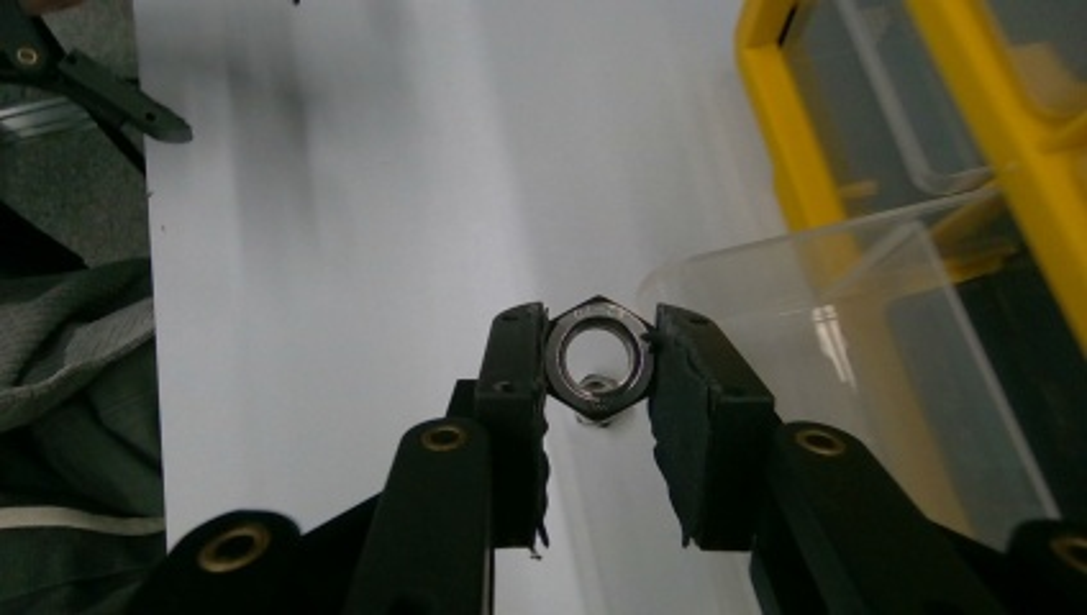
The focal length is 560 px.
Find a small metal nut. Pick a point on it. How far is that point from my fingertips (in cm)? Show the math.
Where the fingertips would meet: pixel (586, 339), depth ≈ 11.2 cm
Small metal nut: pixel (598, 403), depth ≈ 9.3 cm
Ahead = object depth − fingertip depth = 9.3 − 11.2 = -1.9 cm
Right of the fingertips ≈ 0.0 cm
Down from the fingertips ≈ 0.9 cm
Total distance = √(ahead² + right² + down²) = √((-1.9)² + 0.0² + 0.9²) = 2.1 cm
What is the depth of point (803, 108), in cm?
25.1
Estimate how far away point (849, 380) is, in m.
0.234
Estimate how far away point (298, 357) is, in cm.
26.5
